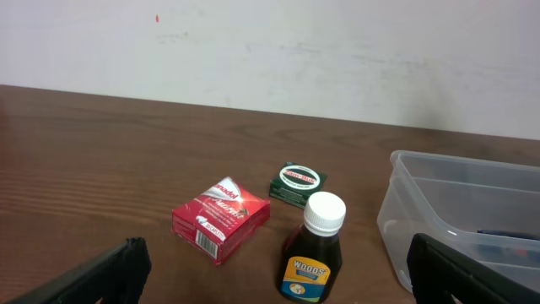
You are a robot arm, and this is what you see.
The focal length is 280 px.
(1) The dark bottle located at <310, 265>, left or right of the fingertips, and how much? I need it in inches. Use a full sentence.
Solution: For the fingers to line up with the dark bottle located at <310, 265>, the hand should shift 1.2 inches right.
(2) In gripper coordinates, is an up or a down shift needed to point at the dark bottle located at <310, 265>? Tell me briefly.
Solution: The gripper should go down.
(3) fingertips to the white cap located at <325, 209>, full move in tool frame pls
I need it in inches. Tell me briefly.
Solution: Go 1.6 inches right, 2.2 inches down and 3.7 inches forward.
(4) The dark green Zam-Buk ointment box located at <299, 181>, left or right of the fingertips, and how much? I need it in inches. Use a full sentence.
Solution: For the fingers to line up with the dark green Zam-Buk ointment box located at <299, 181>, the hand should shift 1.4 inches right.
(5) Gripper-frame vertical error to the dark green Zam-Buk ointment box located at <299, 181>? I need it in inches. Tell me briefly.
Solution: Move the gripper 5.0 inches down.
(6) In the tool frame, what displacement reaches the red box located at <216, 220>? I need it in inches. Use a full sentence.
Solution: It's 2.2 inches left, 4.5 inches down and 5.9 inches forward in the gripper's frame.
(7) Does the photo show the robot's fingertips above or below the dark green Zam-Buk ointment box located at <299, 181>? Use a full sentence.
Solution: In the photo, the robot's fingertips are below the dark green Zam-Buk ointment box located at <299, 181>.
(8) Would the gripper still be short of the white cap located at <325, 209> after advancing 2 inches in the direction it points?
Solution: Yes.
